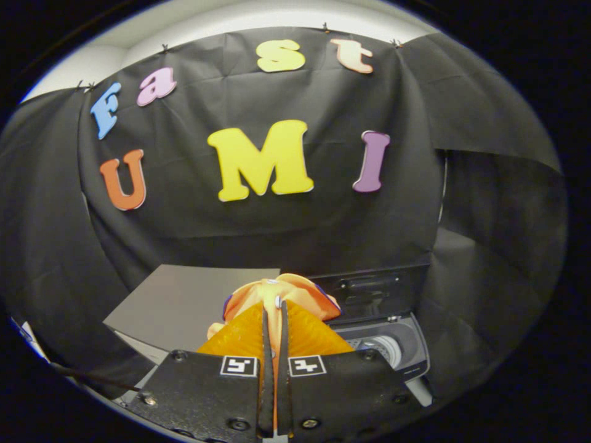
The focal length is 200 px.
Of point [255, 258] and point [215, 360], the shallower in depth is point [215, 360].
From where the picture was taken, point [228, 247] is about 813 millimetres away.
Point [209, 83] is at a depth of 534 millimetres.
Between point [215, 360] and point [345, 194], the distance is 774 millimetres.
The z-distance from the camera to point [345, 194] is 771 millimetres.
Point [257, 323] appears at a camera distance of 106 millimetres.
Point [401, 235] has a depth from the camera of 815 millimetres.
